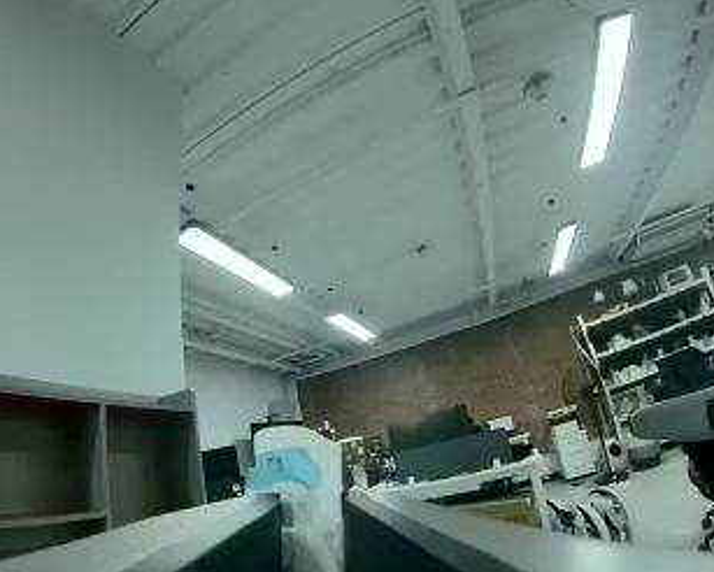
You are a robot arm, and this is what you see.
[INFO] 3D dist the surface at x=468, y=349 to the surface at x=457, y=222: 2.4 m
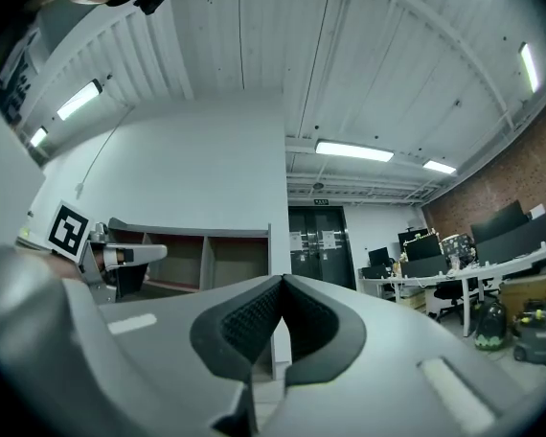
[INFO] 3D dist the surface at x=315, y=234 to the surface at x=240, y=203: 2.9 m
